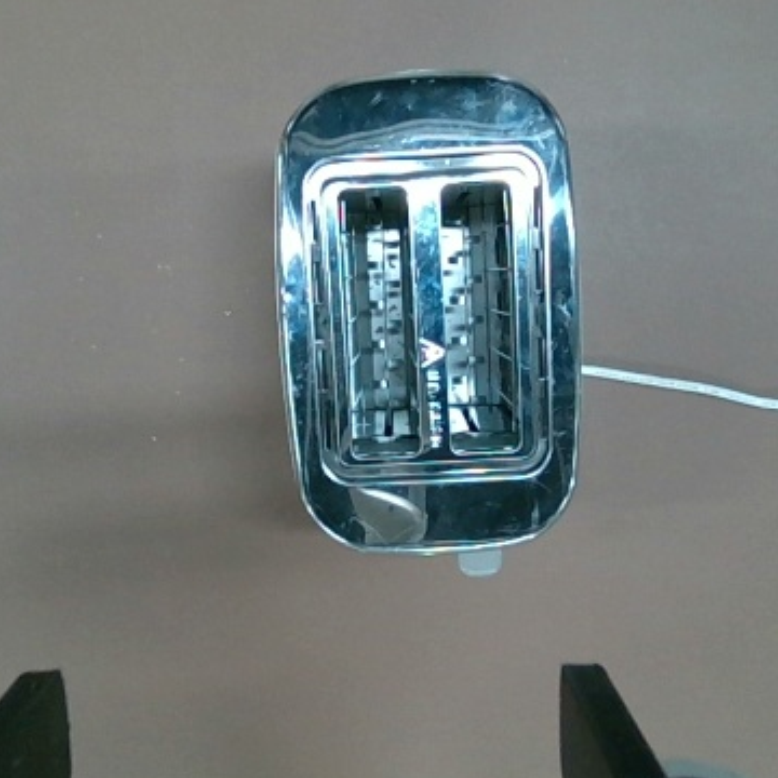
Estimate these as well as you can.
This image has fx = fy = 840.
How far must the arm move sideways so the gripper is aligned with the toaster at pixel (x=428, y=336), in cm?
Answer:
right: 4.4
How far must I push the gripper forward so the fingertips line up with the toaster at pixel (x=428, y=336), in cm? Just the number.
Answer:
28.1
